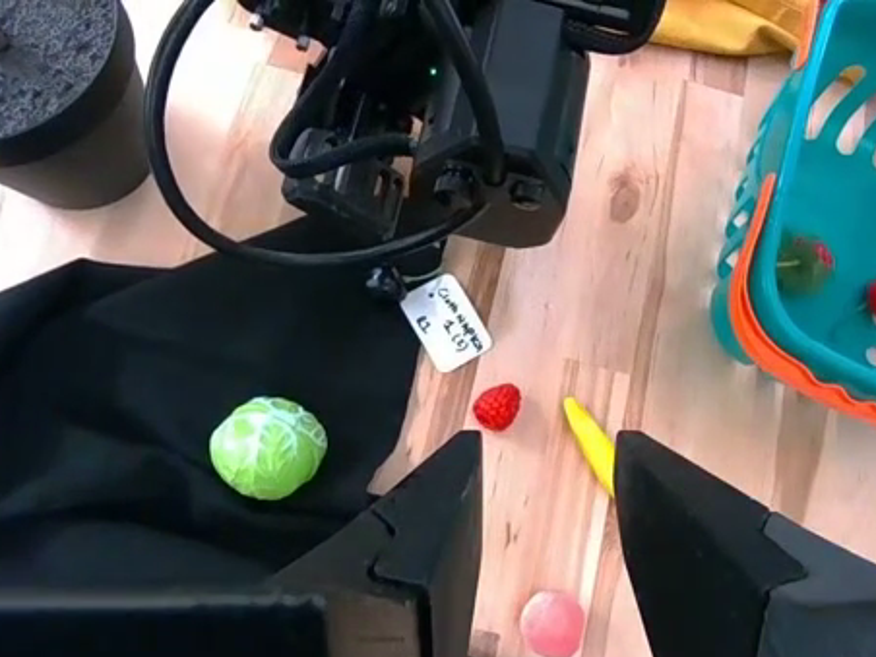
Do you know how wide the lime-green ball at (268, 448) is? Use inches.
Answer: 1.9
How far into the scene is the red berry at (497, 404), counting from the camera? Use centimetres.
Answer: 33.7
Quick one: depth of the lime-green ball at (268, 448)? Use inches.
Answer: 11.4
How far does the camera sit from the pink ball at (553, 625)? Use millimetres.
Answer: 315
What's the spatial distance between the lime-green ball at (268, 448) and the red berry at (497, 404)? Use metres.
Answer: 0.117
